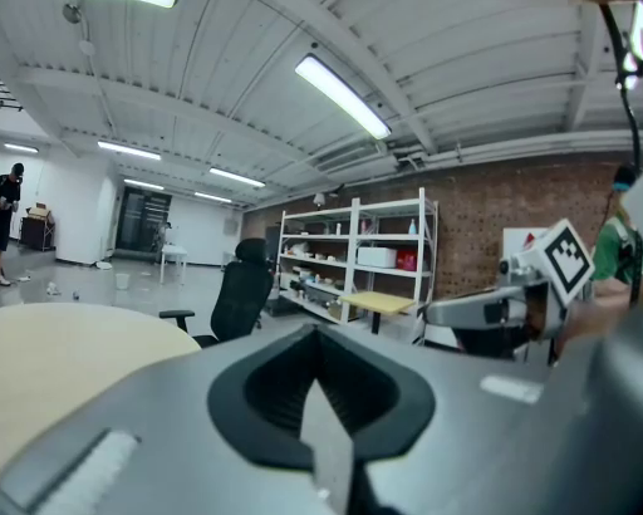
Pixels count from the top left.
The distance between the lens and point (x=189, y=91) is 55.7 in.
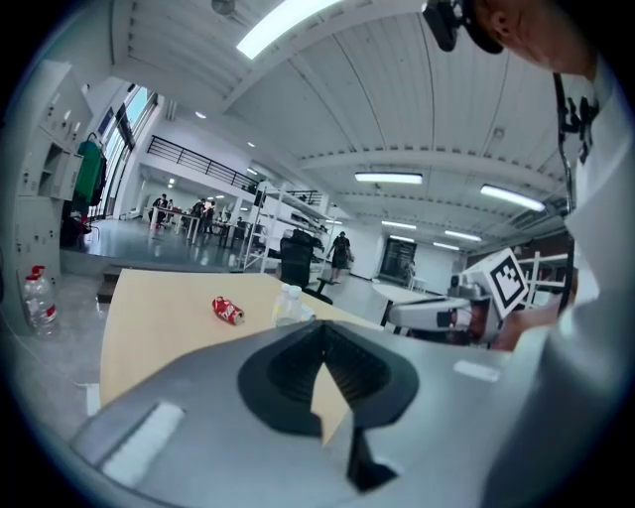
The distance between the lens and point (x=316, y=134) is 83.8 in.
